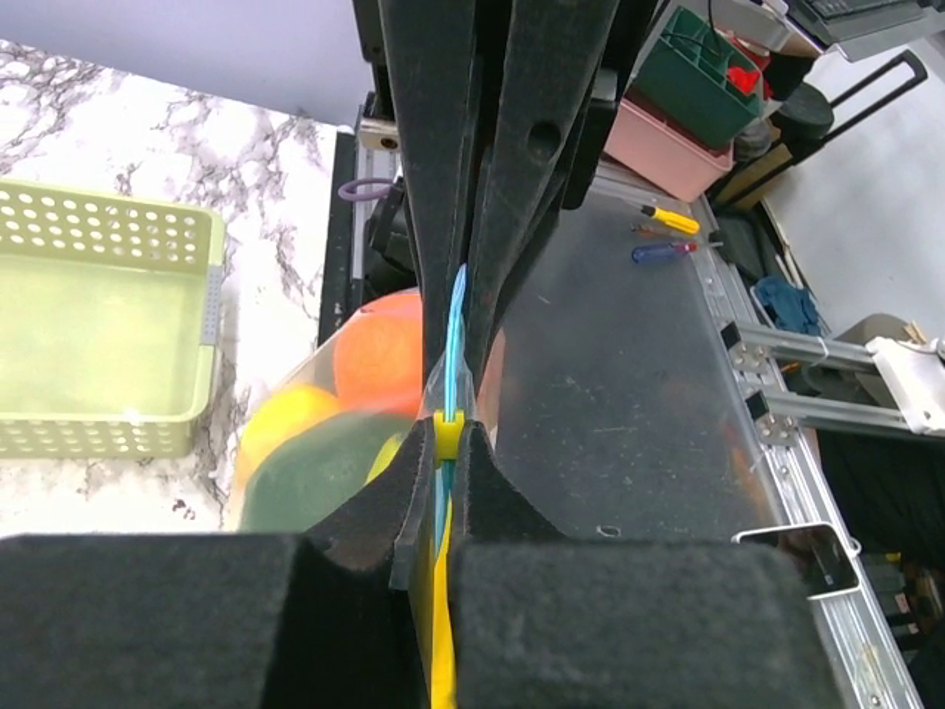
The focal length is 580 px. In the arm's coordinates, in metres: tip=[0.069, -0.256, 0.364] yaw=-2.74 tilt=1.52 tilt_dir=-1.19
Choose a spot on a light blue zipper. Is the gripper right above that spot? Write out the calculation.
Light blue zipper: pixel (456, 318)
Spot straight below the gripper: (308, 661)
Error right in the picture ≈ -0.004 m
Error up in the picture ≈ 0.026 m
Picture right, in the arm's axes = (cos(yaw), sin(yaw)) = (cos(-2.74), sin(-2.74)) = (-0.920, -0.391)
Picture up, in the arm's axes = (-sin(yaw), cos(yaw)) = (0.391, -0.920)
Move = error right * picture right + error up * picture up = -0.004 * (-0.920, -0.391) + 0.026 * (0.391, -0.920) = (0.014, -0.022) m
Goal = tip + move = (0.069, -0.256) + (0.014, -0.022) = (0.083, -0.278) m
Length of the move = sqrt(0.014^2 + (-0.022)^2) = 0.026 m
Lined up (within 0.02 m)? 0.026 >= 0.02, so no
